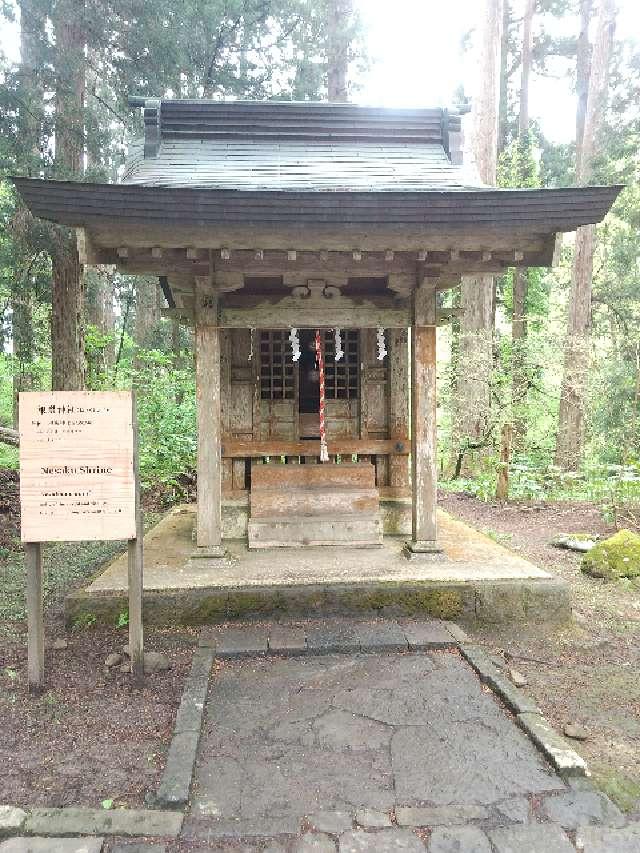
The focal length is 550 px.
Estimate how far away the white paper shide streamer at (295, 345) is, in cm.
541.8
